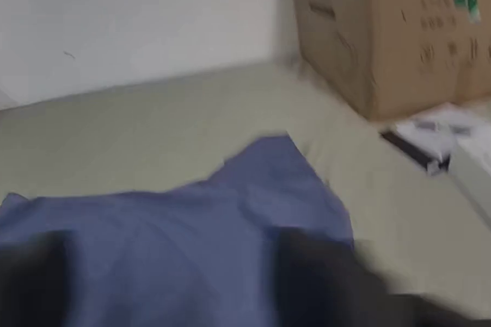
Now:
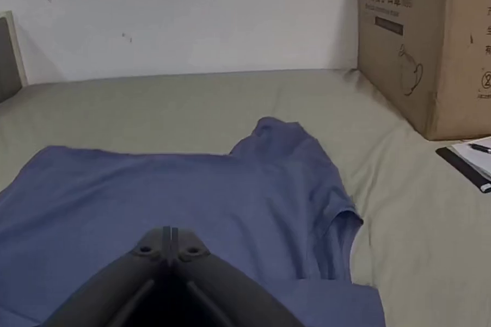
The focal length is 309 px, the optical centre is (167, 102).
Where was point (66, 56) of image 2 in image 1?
[14, 81]
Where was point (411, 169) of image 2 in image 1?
[352, 157]
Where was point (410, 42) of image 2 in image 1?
[343, 26]
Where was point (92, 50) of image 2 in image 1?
[37, 71]
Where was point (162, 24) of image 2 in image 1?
[101, 37]
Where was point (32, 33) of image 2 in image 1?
out of view
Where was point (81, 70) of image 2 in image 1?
[30, 93]
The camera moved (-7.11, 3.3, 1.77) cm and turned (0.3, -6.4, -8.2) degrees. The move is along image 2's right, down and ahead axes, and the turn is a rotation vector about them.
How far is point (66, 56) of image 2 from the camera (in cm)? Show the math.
Match in image 1: (14, 81)
Lens distortion: too large to triangulate
Estimated depth ≈ 138.6 cm
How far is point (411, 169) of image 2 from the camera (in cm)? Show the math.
Match in image 1: (352, 157)
Lens distortion: too large to triangulate
Estimated depth ≈ 44.7 cm
